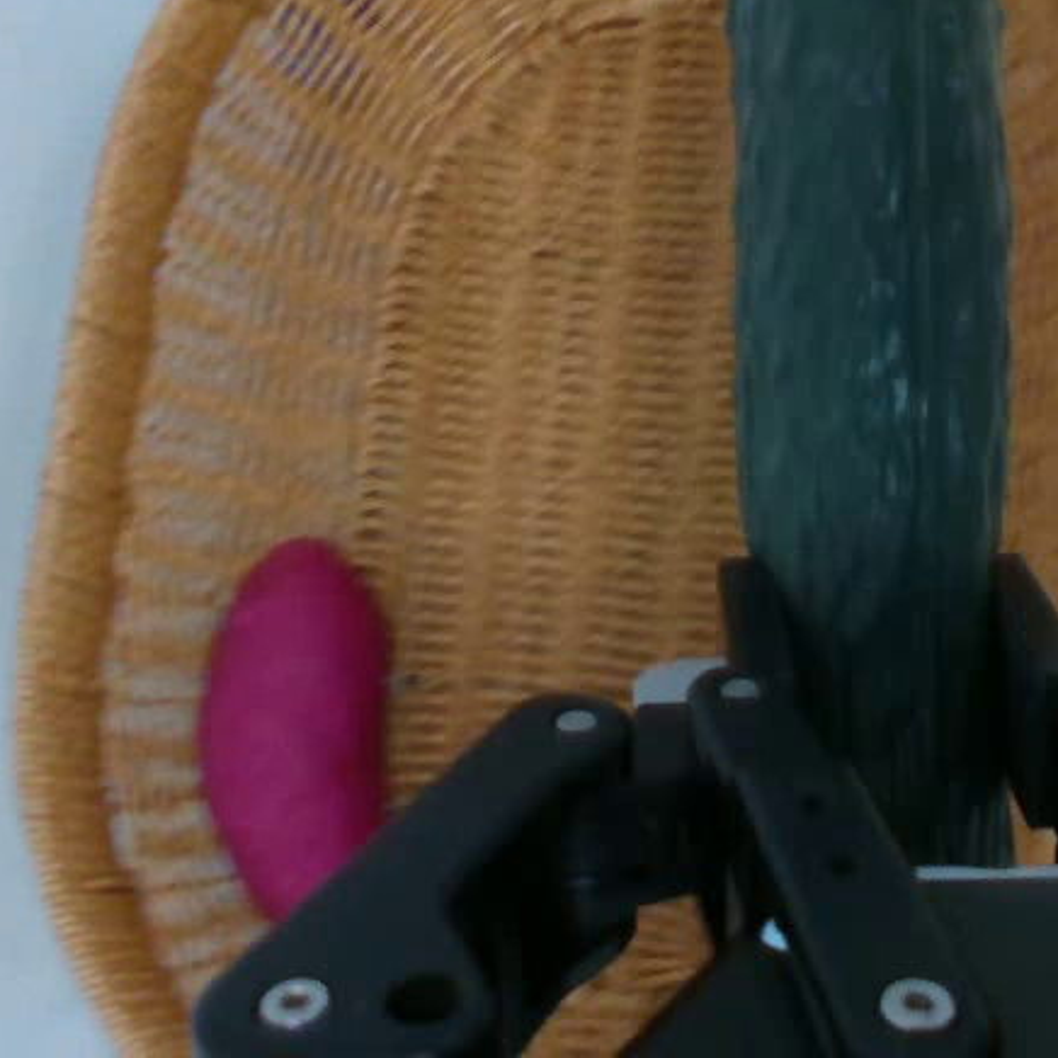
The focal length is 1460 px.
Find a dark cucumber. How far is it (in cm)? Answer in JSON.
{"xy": [872, 207], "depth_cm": 16.6}
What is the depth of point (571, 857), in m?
0.139
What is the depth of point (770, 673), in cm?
15.5
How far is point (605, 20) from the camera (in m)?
0.422
